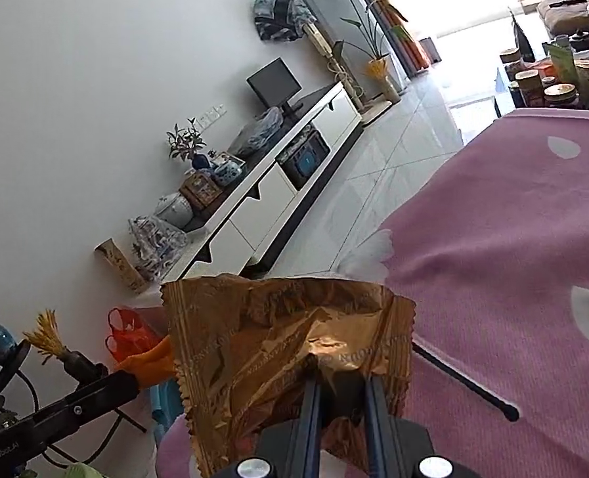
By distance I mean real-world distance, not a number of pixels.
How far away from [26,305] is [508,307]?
1.76m

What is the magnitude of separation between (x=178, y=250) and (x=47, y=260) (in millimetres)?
609

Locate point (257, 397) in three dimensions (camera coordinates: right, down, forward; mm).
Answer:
(-12, 49, 118)

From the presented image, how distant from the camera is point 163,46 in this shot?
2.10 m

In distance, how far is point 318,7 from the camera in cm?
281.9

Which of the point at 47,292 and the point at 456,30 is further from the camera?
the point at 456,30

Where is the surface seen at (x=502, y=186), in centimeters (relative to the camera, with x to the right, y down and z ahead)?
(14.2, -4.0, 25.2)

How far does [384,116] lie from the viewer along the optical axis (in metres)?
2.85

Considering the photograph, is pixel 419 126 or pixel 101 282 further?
pixel 419 126

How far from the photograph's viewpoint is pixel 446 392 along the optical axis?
0.526 ft

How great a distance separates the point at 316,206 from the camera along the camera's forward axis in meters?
2.22

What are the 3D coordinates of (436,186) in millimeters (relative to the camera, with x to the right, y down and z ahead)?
(105, -41, 288)

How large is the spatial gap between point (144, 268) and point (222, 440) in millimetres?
1703

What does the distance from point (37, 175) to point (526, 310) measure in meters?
1.90

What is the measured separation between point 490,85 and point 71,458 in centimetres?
312.4

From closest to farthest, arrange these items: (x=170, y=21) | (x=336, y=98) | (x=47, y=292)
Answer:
(x=47, y=292) < (x=170, y=21) < (x=336, y=98)

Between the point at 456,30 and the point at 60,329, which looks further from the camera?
the point at 456,30

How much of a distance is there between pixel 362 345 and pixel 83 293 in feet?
5.81

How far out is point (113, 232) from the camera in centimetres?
175.8

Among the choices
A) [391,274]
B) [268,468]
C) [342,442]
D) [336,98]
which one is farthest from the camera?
[336,98]

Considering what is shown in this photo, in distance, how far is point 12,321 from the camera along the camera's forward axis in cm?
134.9

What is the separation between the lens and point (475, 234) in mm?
229

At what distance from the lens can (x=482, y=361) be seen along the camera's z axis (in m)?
0.16
